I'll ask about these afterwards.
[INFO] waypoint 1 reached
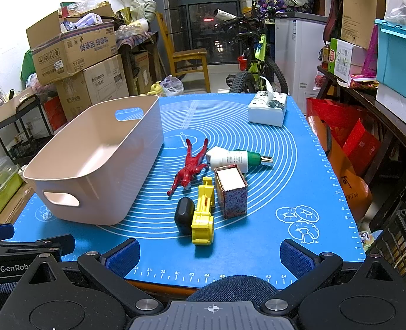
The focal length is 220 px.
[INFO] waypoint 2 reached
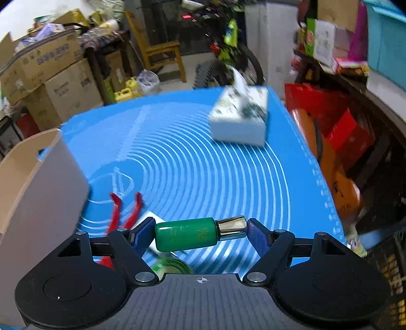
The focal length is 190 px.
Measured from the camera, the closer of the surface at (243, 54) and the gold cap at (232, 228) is the gold cap at (232, 228).
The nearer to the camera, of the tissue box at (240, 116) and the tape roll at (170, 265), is the tape roll.
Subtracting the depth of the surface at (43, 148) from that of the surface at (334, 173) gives 11.1 in.
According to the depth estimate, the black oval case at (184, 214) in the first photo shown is 11.3 in from the camera.
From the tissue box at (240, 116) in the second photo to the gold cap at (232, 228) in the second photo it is 7.8 in.
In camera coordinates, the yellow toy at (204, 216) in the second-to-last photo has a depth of 11.0 in.
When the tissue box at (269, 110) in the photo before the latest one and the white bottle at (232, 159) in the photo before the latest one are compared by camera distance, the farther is the tissue box.
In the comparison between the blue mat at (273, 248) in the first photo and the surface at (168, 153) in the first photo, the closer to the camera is the blue mat at (273, 248) in the first photo.
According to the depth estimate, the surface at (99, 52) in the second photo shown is 37.8 in from the camera.
